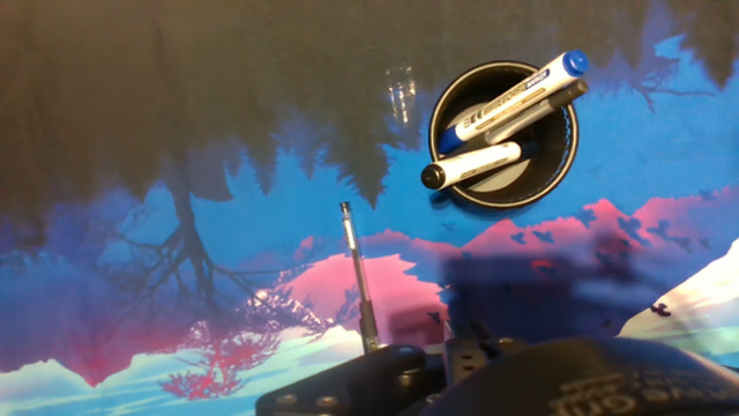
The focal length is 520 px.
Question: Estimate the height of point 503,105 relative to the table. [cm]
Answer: 8.6 cm

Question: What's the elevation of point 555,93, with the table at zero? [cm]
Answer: 10.9 cm

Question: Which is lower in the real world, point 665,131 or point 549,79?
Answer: Point 665,131

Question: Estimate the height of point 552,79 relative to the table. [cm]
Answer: 12.1 cm

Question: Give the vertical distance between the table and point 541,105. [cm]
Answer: 9.7 cm

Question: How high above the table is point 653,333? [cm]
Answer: 0.0 cm

